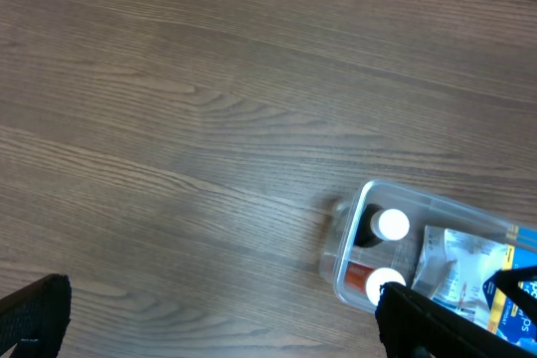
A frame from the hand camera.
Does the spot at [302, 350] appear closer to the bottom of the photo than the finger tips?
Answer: Yes.
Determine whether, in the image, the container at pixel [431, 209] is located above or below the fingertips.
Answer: Above.
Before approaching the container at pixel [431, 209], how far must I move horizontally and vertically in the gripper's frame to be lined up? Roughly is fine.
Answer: 275 mm right, 150 mm down.
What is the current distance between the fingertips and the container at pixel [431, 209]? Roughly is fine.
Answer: 429 mm.
